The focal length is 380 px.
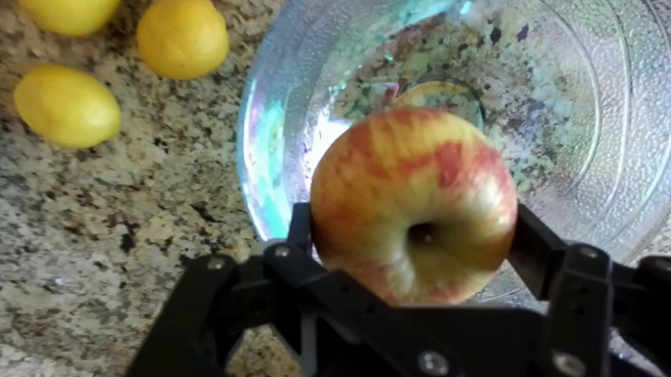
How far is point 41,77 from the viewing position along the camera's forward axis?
0.890 ft

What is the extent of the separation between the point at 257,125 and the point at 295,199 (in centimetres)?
8.7

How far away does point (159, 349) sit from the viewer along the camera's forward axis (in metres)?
0.080

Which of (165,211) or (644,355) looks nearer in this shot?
(644,355)

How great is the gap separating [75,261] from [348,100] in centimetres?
31.8

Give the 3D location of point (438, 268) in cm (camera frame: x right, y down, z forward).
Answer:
(3.8, 3.0, 14.5)

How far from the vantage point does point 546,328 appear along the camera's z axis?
7.8cm

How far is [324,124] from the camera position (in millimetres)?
332

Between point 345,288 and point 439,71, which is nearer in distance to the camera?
point 345,288

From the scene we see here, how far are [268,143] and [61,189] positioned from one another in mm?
233

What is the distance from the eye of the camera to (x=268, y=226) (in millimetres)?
269

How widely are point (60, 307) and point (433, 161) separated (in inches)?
17.91

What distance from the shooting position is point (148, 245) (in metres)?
0.383

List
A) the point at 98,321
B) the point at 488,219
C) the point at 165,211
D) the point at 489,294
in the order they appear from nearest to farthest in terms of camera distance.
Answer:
the point at 488,219, the point at 489,294, the point at 165,211, the point at 98,321

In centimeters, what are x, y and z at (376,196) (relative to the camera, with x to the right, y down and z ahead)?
(1.3, 0.2, 13.1)

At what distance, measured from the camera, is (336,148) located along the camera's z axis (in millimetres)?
144

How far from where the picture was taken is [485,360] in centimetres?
8.0

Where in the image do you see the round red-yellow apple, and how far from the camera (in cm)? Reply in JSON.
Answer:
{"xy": [414, 207], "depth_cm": 13.2}
